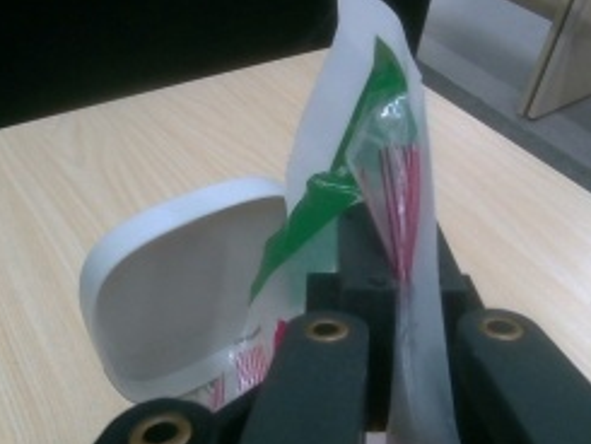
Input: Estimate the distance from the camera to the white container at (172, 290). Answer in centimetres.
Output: 15.6 cm
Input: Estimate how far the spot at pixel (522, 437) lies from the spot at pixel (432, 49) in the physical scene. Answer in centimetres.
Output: 226.0 cm
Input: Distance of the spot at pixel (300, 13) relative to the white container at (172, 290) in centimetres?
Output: 91.0 cm
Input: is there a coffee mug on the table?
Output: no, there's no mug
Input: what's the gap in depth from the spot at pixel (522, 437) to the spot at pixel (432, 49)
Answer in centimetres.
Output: 206.5 cm
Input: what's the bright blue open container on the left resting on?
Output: it's white, not blue, and it's on the table
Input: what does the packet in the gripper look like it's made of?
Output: thin plastic
